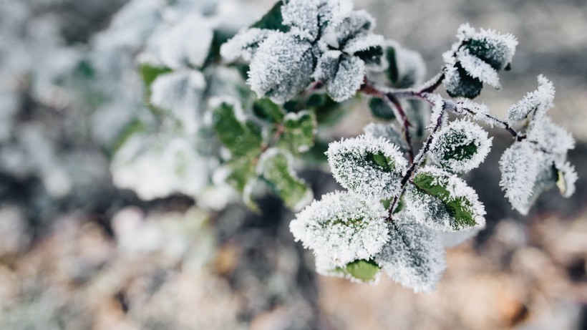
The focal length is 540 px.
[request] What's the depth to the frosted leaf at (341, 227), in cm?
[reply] ~16 centimetres
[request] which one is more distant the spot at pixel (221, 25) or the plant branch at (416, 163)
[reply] the spot at pixel (221, 25)
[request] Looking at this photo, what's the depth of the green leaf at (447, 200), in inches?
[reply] ~6 inches
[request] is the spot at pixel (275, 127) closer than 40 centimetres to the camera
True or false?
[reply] true
